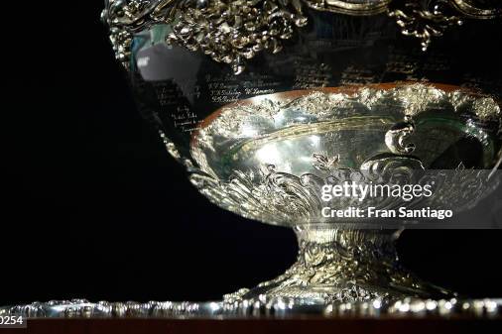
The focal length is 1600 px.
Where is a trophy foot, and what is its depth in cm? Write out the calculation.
Position in the image: (343, 271)
Opposite edges: (224, 296), (452, 292)
Apparent span = sqrt((452 - 224)**2 + (296 - 292)**2) = 228 px
Physical span ~ 23.0 cm
Distance from the camera = focal length * physical span / apparent span = 1600 * 23.0 / 228 = 161.4 cm
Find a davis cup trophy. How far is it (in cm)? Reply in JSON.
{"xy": [336, 112], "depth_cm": 151.4}
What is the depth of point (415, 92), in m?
1.504
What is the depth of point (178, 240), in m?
2.127
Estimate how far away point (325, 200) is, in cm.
156.9
